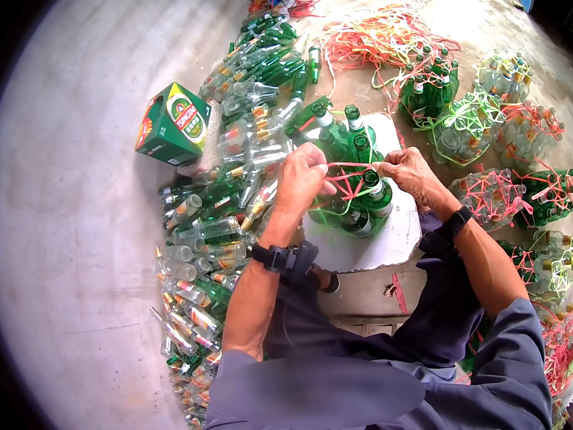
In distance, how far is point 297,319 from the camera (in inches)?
17.64

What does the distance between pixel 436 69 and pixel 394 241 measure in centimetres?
62.0

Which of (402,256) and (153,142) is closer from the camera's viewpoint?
(402,256)

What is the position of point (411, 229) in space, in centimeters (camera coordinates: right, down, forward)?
(32.9, 3.8, 51.8)

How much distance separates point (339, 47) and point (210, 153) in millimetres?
883

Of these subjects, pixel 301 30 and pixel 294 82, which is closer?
pixel 294 82

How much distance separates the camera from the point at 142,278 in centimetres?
89.7

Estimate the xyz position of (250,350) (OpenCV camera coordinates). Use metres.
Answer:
(-0.062, 0.205, 0.290)

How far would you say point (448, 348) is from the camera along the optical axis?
27.0cm

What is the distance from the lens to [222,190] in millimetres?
947

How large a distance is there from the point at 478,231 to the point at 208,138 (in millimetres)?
1101

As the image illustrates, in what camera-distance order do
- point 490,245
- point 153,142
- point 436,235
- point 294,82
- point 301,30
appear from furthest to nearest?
point 301,30, point 294,82, point 153,142, point 436,235, point 490,245

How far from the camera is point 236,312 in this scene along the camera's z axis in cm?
29.9

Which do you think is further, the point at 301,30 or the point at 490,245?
the point at 301,30

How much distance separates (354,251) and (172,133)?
82.2 cm

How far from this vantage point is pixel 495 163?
55.9cm

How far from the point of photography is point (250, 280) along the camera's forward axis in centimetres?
30.3

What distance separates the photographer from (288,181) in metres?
0.305

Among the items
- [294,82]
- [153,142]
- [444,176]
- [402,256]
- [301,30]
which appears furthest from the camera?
[301,30]

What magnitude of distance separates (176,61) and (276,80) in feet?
2.018

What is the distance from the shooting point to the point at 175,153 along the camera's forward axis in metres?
0.888

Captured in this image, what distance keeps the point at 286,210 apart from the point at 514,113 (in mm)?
835

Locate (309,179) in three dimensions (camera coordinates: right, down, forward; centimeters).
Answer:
(3.1, -5.0, 30.5)
